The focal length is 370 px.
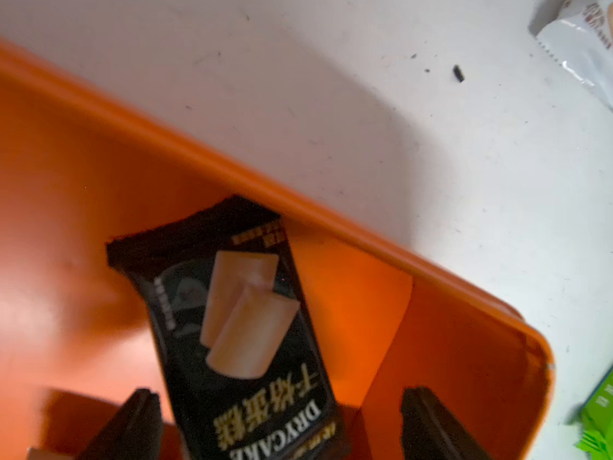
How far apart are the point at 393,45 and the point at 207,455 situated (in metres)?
0.13

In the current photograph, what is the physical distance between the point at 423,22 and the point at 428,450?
0.387 ft

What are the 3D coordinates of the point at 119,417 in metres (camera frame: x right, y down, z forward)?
(-0.041, 0.038, 0.083)

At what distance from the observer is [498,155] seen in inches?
6.02

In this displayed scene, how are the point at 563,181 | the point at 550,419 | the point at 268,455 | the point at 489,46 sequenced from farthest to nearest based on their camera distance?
the point at 550,419, the point at 563,181, the point at 489,46, the point at 268,455

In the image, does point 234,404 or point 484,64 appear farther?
point 484,64

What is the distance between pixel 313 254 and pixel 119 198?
0.07 m

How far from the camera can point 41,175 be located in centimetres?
9.3

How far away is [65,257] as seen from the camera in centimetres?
10.1

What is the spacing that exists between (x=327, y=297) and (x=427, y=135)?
67 millimetres

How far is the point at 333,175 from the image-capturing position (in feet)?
0.42

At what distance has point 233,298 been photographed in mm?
105

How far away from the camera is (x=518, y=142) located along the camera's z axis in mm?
156

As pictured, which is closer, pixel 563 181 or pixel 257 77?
pixel 257 77

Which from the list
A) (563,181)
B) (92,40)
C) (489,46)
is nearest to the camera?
(92,40)

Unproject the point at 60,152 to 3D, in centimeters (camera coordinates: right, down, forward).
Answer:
(-6.6, -1.9, 9.3)

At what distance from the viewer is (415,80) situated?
0.421ft

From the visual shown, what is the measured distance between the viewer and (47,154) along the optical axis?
0.09 metres

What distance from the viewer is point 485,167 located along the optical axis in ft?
0.50

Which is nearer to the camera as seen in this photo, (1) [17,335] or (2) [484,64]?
(1) [17,335]

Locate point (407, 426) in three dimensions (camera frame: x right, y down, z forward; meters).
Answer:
(0.025, 0.046, 0.100)

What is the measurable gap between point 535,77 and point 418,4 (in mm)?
63

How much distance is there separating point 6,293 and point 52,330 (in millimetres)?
16
